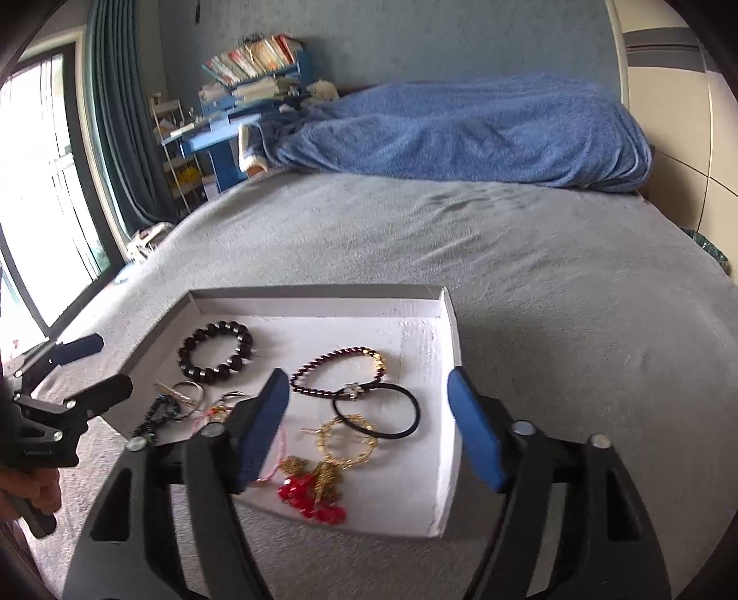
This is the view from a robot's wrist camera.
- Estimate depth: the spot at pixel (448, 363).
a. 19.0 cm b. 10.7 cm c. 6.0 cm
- a. 19.0 cm
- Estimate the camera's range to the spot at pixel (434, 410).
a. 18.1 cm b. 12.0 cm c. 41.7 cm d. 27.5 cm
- a. 18.1 cm
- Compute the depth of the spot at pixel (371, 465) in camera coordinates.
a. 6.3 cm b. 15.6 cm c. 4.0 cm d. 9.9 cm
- b. 15.6 cm
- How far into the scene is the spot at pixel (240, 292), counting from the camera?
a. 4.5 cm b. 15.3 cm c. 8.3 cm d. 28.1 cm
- d. 28.1 cm
